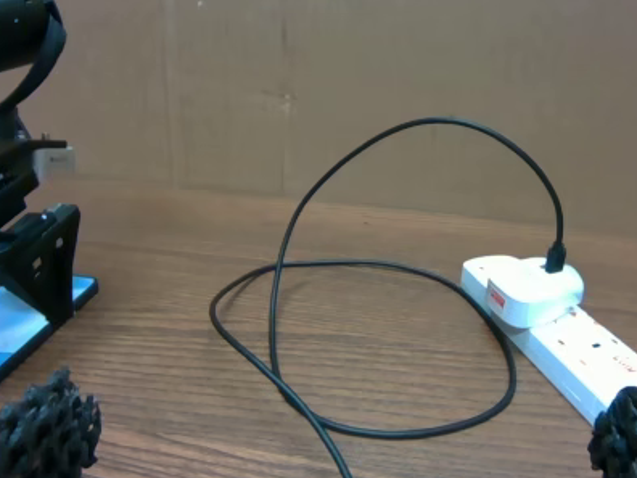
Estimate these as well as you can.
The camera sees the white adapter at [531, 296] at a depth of 38cm.
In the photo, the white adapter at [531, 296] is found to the right of the gripper.
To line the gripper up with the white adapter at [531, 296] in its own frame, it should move 13cm to the right and 14cm down.
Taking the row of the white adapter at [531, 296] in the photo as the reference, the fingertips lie below it.
